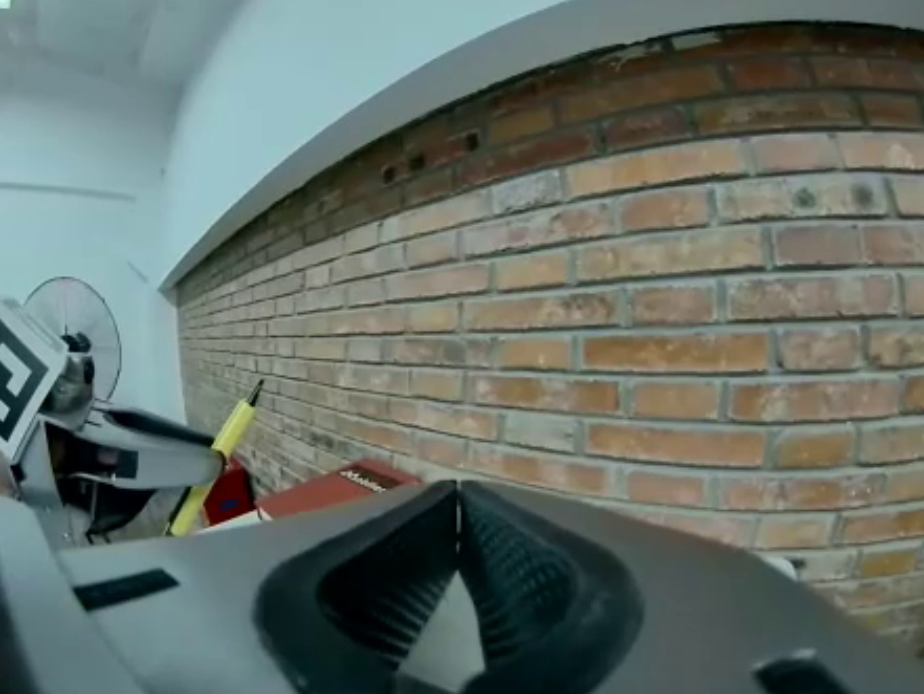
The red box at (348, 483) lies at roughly 52 cm from the camera.
